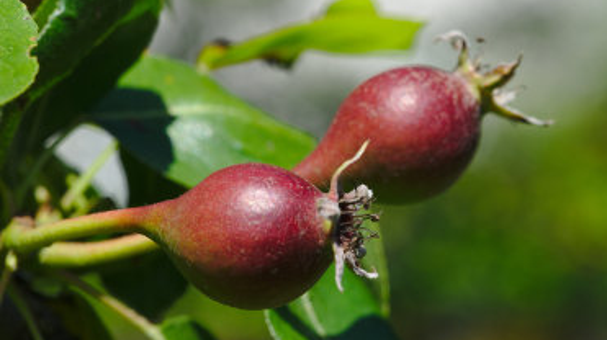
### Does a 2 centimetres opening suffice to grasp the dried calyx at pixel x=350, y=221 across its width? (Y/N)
Y

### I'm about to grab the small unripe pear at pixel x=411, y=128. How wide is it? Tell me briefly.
Around 1.6 centimetres across.

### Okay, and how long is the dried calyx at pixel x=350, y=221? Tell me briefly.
Roughly 1.7 centimetres at its longest.

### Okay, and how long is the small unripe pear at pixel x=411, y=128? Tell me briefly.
Probably 3.0 centimetres.

